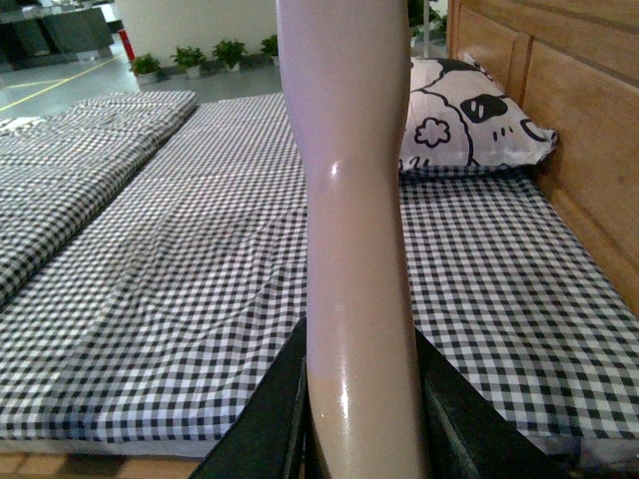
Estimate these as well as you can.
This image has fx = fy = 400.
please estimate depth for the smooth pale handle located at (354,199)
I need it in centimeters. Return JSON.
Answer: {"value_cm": 9.5}
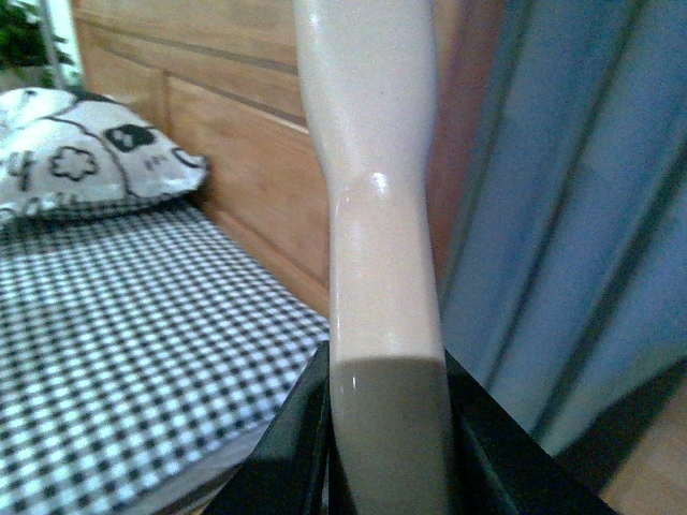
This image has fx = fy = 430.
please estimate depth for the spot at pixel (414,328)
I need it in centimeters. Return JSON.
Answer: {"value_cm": 8.1}
